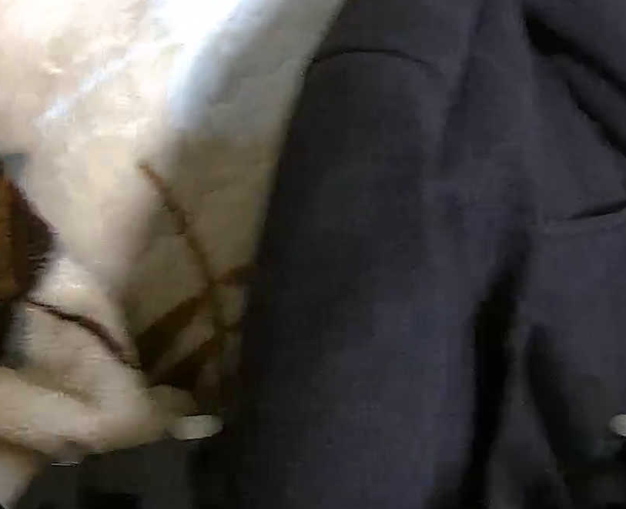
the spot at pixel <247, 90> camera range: 143 mm
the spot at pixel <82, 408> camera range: 91 mm
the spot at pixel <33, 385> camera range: 88 mm
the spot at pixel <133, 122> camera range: 121 mm
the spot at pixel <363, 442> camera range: 79 mm
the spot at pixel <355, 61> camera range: 126 mm
